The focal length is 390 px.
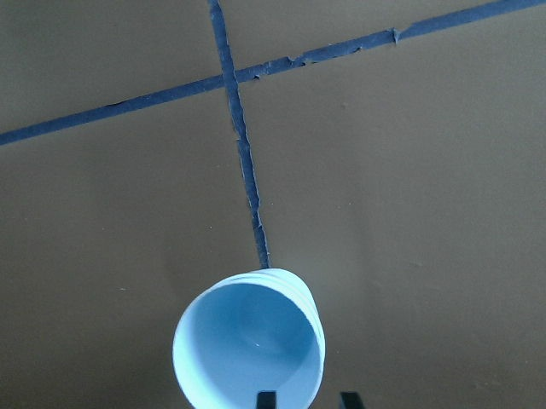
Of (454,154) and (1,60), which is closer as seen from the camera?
(454,154)

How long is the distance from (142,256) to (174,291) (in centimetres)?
3.9

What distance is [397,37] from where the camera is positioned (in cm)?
28.3

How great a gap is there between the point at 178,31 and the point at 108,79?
0.069 meters

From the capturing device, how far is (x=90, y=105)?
0.323 m

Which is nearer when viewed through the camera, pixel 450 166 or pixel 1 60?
pixel 450 166

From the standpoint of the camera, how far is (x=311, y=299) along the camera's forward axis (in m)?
0.287

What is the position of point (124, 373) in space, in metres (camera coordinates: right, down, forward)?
(-0.121, 0.139, 0.320)

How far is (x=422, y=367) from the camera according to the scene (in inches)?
11.13

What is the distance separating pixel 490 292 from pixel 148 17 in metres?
0.330

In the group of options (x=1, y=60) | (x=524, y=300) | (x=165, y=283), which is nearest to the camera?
(x=524, y=300)

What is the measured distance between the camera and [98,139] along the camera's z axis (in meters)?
0.322

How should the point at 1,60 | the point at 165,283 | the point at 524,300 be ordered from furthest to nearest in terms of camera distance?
the point at 1,60, the point at 165,283, the point at 524,300

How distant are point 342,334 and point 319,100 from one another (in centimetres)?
17.5

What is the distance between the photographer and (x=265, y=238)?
30.0cm

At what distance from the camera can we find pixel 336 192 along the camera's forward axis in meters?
0.291

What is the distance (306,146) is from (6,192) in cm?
25.9

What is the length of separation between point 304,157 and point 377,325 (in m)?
0.135

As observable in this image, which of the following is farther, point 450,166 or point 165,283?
point 165,283

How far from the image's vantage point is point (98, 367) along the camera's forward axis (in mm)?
324

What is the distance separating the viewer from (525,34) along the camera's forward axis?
0.270 meters

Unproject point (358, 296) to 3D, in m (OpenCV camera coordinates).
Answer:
(0.062, 0.069, 0.289)

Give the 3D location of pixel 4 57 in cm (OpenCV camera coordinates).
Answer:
(-23.1, -12.5, 33.7)
